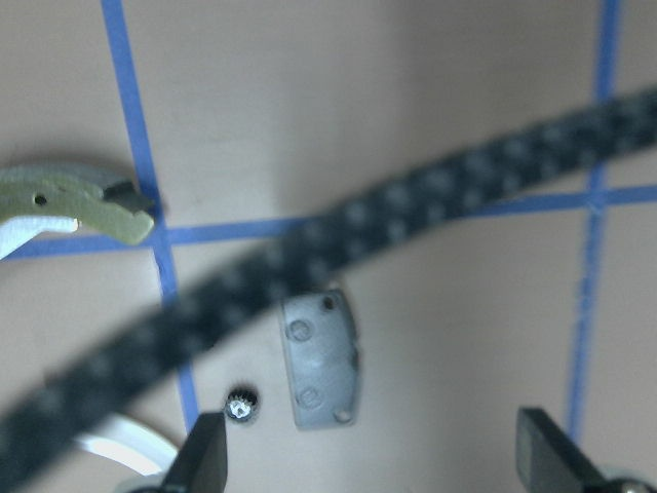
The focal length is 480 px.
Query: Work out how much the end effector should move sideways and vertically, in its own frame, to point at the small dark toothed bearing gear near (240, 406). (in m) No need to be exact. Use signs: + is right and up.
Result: -0.07, -0.05
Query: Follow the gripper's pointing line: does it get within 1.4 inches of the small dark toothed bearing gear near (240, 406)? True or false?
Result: false
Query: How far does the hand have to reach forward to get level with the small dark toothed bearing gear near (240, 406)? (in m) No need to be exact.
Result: 0.13
